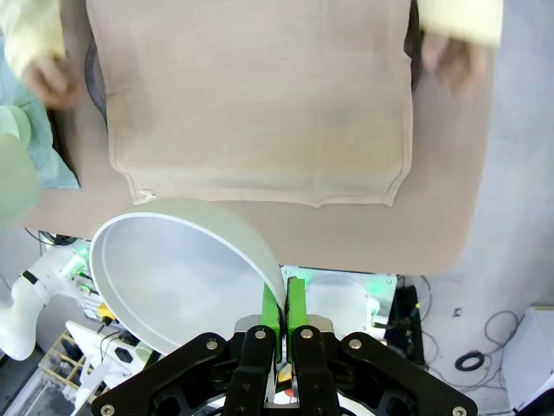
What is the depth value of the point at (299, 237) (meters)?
0.437 meters

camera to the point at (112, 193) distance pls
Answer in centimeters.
48.5 centimeters

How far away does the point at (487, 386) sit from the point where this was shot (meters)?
1.799 meters

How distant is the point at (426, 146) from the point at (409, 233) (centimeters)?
12.0 centimeters

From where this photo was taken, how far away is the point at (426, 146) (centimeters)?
33.5 centimeters

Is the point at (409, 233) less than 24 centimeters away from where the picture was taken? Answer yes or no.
No

